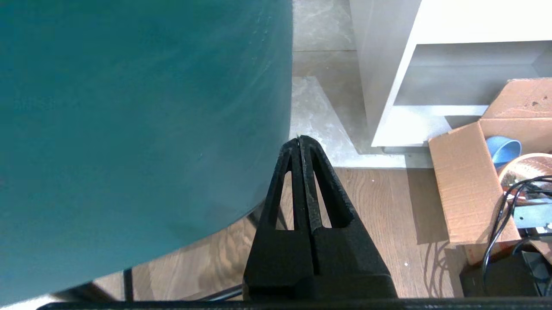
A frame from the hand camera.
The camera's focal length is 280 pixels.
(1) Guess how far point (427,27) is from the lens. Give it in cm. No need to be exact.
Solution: about 49 cm
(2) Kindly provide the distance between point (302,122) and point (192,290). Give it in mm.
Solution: about 644 mm
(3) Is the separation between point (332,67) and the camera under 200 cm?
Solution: yep
